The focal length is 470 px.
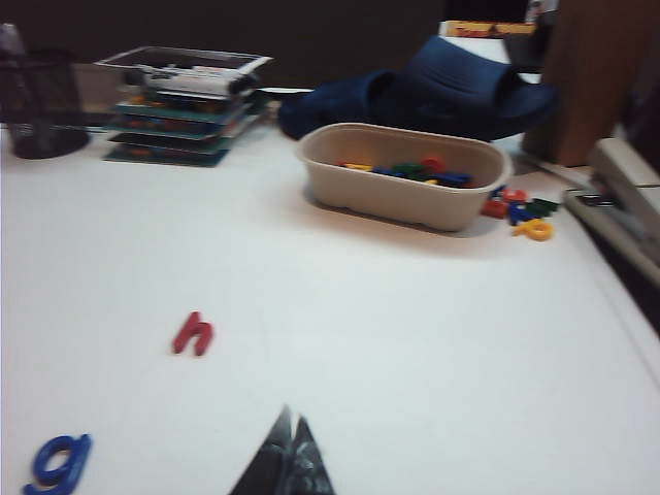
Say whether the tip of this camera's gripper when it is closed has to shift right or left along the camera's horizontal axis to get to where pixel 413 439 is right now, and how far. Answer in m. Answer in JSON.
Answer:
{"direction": "right", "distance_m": 0.048}

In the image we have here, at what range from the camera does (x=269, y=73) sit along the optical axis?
0.674 meters

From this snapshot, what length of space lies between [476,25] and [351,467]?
3.749ft

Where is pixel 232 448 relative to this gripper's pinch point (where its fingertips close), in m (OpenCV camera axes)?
(-0.043, 0.064, 0.140)

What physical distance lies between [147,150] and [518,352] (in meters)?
0.432

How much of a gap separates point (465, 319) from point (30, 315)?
29.1 cm

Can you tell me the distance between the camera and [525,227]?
40.8cm

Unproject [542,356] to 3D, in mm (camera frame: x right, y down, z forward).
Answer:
(128, 68, 292)

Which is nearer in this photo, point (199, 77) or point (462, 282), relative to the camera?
point (462, 282)

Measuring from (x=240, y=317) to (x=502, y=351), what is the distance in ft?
0.559

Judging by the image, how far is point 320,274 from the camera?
355mm

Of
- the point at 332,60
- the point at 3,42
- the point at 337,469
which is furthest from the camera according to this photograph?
the point at 332,60

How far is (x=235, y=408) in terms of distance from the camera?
25.5 centimetres

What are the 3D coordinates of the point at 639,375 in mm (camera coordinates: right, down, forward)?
(181, 77, 280)

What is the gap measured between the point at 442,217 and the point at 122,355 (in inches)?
10.22

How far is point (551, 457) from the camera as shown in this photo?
235mm

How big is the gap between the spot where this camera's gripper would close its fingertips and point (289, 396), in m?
0.174

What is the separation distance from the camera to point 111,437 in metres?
0.239

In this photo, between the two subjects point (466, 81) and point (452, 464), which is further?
point (466, 81)

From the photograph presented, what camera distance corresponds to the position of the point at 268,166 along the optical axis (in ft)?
1.686

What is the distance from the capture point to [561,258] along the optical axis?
1.241 feet

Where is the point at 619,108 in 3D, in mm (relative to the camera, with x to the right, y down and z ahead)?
(298, -145, 496)

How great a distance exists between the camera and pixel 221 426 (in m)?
0.246

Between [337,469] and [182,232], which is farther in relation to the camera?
[182,232]

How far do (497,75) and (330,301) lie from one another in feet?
1.010

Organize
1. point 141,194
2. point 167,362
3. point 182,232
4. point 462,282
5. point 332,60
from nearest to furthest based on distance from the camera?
point 167,362
point 462,282
point 182,232
point 141,194
point 332,60

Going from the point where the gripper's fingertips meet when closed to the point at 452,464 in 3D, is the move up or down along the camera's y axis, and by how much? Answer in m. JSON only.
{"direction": "down", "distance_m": 0.070}
